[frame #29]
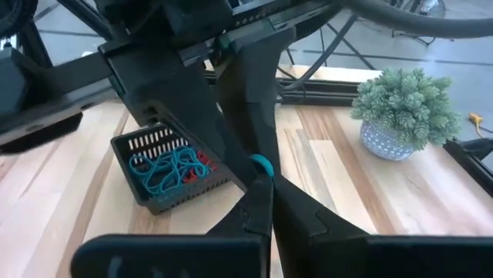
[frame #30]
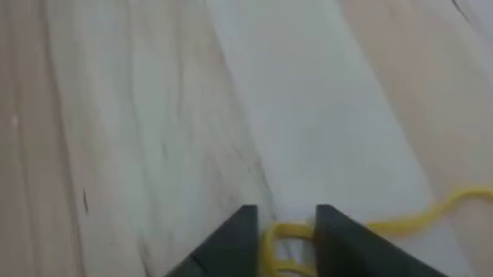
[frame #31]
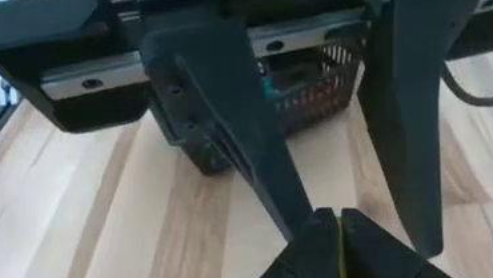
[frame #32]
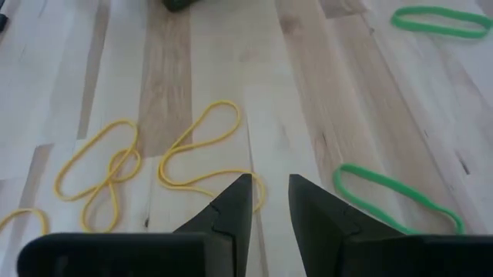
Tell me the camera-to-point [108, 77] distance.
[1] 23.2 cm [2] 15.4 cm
1
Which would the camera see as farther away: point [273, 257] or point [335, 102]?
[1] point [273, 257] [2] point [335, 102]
2
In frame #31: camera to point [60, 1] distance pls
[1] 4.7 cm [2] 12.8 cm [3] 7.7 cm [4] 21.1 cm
2
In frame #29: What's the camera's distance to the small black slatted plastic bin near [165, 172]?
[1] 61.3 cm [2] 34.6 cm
2
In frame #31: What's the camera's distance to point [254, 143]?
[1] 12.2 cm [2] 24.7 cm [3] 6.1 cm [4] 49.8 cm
1
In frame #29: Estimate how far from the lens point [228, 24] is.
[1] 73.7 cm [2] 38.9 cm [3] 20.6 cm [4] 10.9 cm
4
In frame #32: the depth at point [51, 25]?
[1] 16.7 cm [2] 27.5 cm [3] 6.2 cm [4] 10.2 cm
2
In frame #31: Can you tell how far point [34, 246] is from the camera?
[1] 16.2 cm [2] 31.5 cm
2
